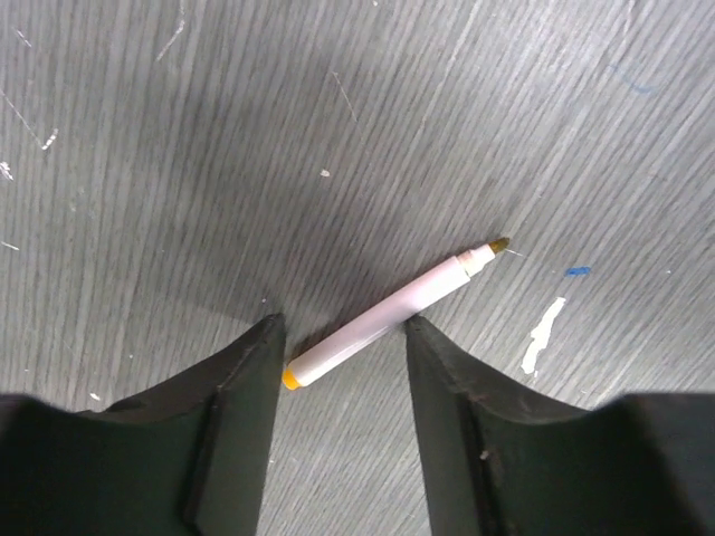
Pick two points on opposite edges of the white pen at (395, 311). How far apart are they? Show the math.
Physical size ≈ 1.0 cm
Endpoints: (387, 298), (403, 322)
Size in pixels = √((403 − 387)² + (322 − 298)²) = 29 px
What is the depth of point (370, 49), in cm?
11.5
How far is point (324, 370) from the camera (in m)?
0.152
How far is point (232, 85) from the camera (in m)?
0.120
